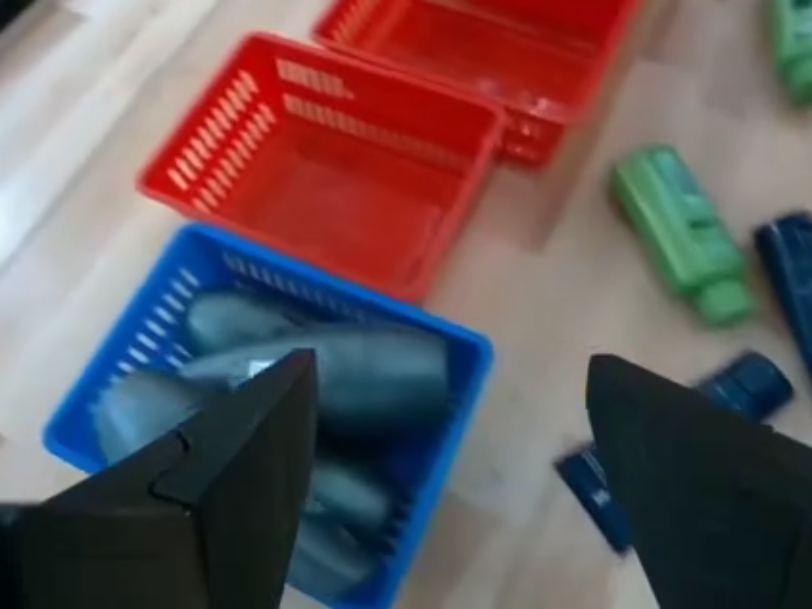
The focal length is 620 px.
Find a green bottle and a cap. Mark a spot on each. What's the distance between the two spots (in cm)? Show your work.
Green bottle: at (663, 198), depth ≈ 31.6 cm
Cap: at (722, 300), depth ≈ 29.7 cm
Gap across the image ≈ 5.5 cm
Depth gap = 31.6 − 29.7 = 1.9 cm
Distance = √(gap across the image² + depth gap²) = √(5.5² + 1.9²) = 5.8 cm
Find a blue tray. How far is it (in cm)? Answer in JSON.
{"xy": [210, 260], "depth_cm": 29.7}
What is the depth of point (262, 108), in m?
0.36
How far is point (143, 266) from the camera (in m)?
0.34
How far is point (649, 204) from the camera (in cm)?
31.8
